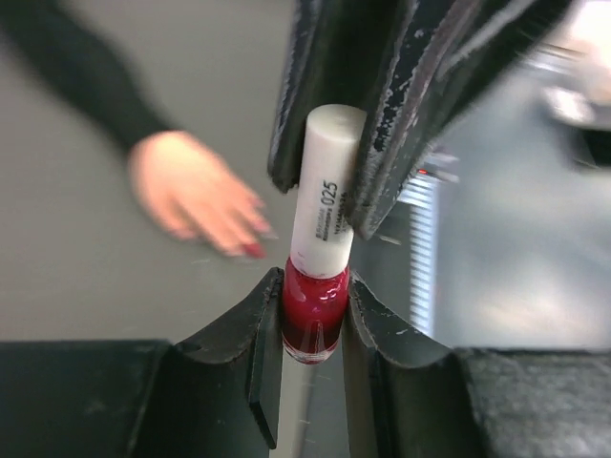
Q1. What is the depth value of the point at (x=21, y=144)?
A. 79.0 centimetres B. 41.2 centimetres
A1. B.

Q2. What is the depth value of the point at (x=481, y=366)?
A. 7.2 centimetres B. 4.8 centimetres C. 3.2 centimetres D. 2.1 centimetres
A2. C.

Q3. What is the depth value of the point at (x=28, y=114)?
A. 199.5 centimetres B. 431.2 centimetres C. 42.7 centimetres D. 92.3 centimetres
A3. C.

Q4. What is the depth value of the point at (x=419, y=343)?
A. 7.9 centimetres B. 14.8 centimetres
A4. A.

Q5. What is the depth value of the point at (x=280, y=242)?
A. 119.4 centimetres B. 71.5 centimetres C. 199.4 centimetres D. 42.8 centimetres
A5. D.

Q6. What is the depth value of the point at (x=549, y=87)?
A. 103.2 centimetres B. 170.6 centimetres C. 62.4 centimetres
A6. C.

